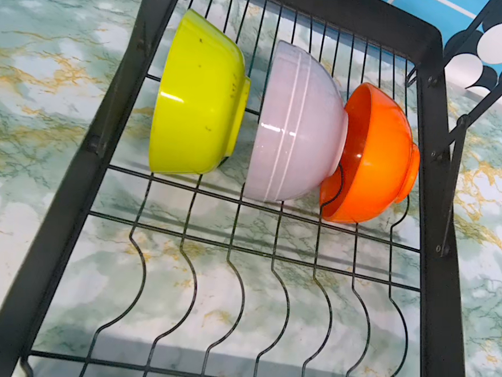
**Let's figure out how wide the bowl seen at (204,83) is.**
About 6.0 cm.

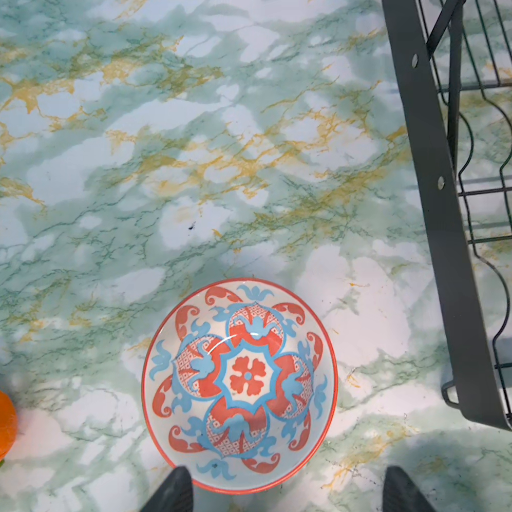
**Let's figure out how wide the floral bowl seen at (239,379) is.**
About 12.4 cm.

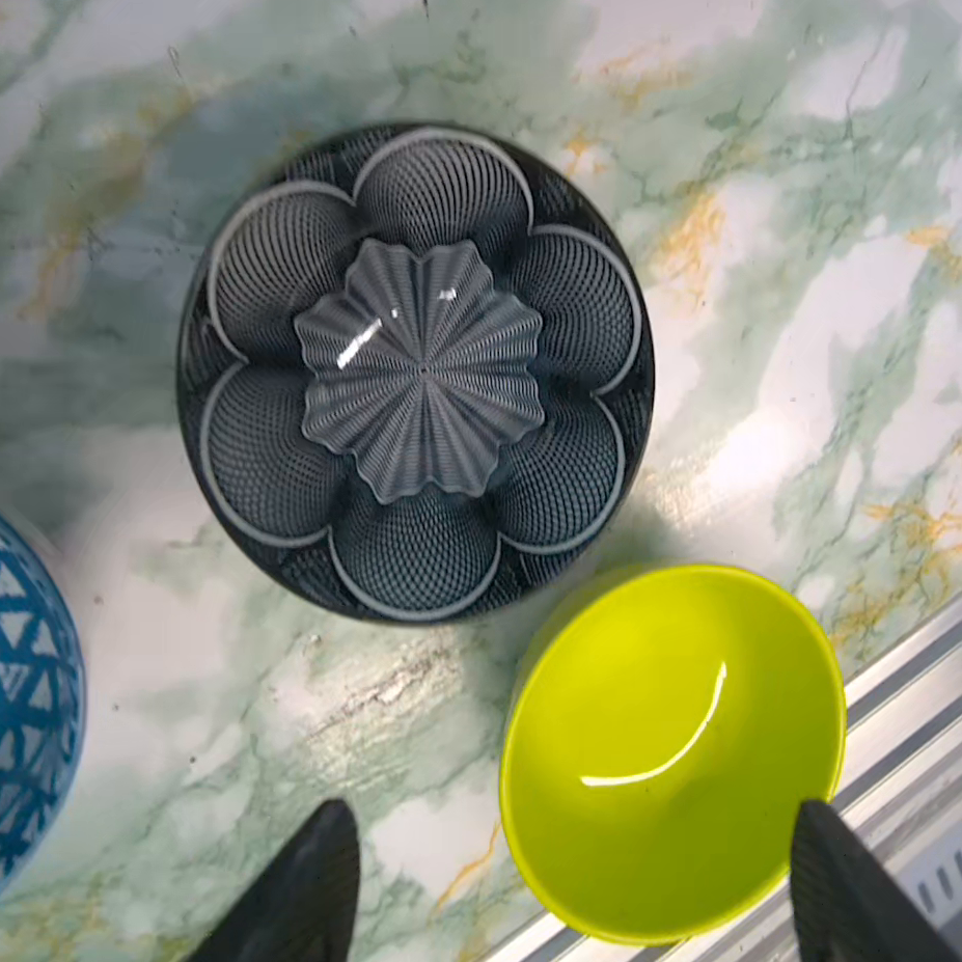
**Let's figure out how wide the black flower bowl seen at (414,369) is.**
About 11.4 cm.

